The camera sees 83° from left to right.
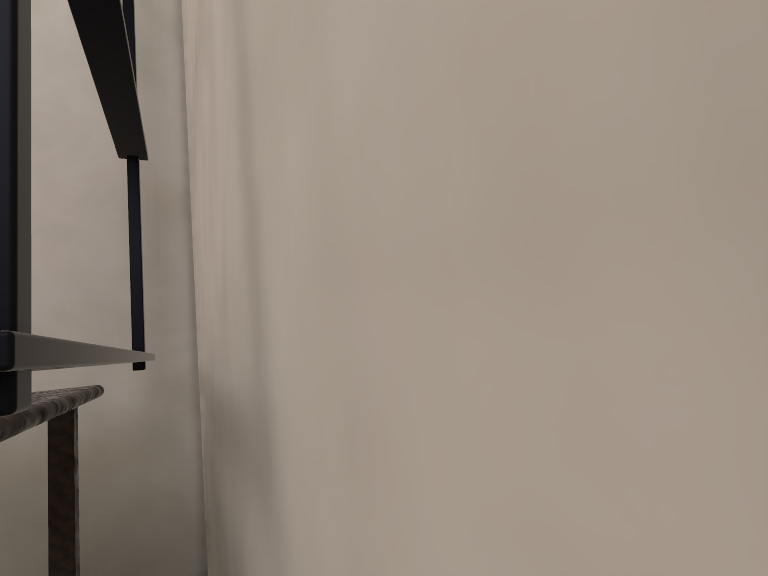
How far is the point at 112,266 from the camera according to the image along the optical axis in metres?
1.762

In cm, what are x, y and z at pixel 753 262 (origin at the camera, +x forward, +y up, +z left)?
(4.6, 0.3, -3.9)

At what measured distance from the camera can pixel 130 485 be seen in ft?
5.509

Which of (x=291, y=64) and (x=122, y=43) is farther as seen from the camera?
(x=122, y=43)

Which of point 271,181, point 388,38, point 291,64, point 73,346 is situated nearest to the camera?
point 388,38

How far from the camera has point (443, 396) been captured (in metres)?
0.103

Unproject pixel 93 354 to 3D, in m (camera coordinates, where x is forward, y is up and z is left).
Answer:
(0.502, -0.077, 0.338)

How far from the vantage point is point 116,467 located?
1.669m

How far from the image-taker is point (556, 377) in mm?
71

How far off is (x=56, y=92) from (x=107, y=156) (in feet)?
1.020

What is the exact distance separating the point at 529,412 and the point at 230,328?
0.523 meters

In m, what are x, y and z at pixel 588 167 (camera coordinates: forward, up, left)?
(0.064, 0.018, -0.030)

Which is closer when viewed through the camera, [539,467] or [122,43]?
[539,467]

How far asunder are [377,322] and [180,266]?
1945mm

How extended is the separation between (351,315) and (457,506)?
75 mm

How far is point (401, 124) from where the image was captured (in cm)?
11.6

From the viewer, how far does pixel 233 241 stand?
0.483m

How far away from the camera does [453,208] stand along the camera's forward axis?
0.315 ft

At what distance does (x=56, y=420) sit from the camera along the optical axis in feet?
3.911

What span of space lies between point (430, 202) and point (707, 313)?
0.065m

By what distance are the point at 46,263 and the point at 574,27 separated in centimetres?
208.8

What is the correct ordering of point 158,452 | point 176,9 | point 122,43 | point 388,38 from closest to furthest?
point 388,38 < point 122,43 < point 158,452 < point 176,9

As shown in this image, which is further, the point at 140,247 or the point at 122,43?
the point at 140,247
